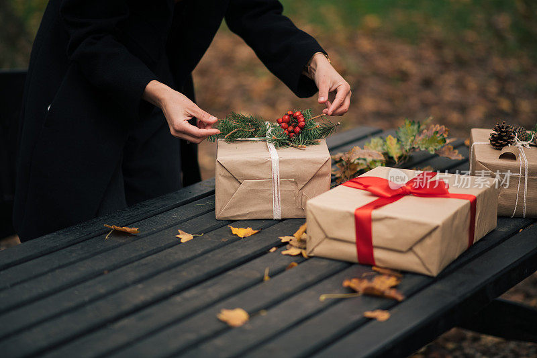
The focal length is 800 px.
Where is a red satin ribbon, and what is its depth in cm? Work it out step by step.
Pixel: (394, 195)
Endpoints: (355, 215), (474, 195)
Apparent size = sqrt((474 - 355)**2 + (215 - 195)**2) = 121 px
Physical size ~ 18.1 cm
Depth = focal length * physical size / apparent size = 800 * 18.1 / 121 = 119.7 cm
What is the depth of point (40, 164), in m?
1.413
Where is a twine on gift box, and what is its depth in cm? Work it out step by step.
Pixel: (274, 177)
Endpoints: (268, 122), (278, 219)
Apparent size = sqrt((278 - 268)**2 + (219 - 122)**2) = 98 px
Physical size ~ 16.1 cm
Depth = focal length * physical size / apparent size = 800 * 16.1 / 98 = 131.4 cm
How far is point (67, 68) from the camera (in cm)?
144.6
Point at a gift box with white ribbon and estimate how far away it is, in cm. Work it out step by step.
Pixel: (269, 179)
Endpoints: (217, 185), (329, 172)
Apparent size = sqrt((329 - 217)**2 + (185 - 172)**2) = 113 px
Physical size ~ 18.6 cm
Depth = focal length * physical size / apparent size = 800 * 18.6 / 113 = 131.7 cm
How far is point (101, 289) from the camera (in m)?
1.120
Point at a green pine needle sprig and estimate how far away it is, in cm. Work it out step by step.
Pixel: (276, 133)
Endpoints: (209, 137), (335, 130)
Apparent size = sqrt((335 - 209)**2 + (137 - 130)**2) = 126 px
Physical size ~ 21.8 cm
Depth = focal length * physical size / apparent size = 800 * 21.8 / 126 = 138.4 cm
